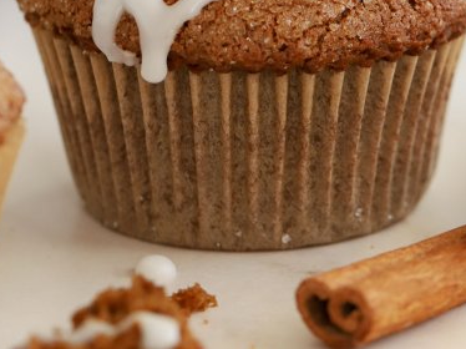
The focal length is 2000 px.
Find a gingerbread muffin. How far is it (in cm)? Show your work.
Position in the image: (253, 44)
Endpoints: (40, 47), (462, 36)
Size in the image = √((462 - 40)² + (47 - 36)²) = 422 px
True size ≈ 6.7 cm
Depth = focal length · true size / size in the image = 2000 · 6.7 / 422 = 31.8 cm
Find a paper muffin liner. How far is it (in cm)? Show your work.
Position in the image: (251, 148)
Endpoints: (64, 141), (434, 148)
Size in the image = √((434 - 64)² + (148 - 141)²) = 370 px
True size ≈ 6.0 cm
Depth = focal length · true size / size in the image = 2000 · 6.0 / 370 = 32.4 cm
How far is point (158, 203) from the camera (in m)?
0.324
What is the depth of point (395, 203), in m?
0.331
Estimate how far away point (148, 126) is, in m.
0.319
